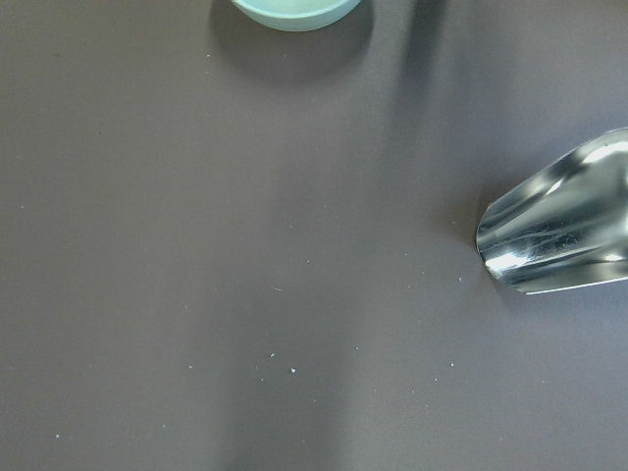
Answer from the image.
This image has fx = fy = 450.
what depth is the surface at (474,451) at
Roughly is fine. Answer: 33 centimeters
